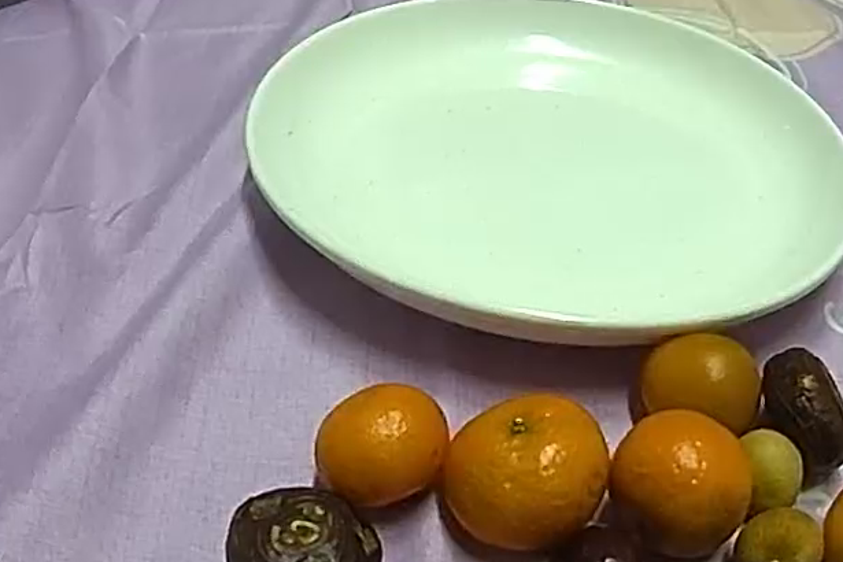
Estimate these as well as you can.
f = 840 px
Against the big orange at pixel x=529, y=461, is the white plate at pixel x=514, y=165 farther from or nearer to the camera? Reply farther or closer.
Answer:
farther
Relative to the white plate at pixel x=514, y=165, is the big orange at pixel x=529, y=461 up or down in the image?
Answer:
down
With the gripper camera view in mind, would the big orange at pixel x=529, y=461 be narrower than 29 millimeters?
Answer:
No
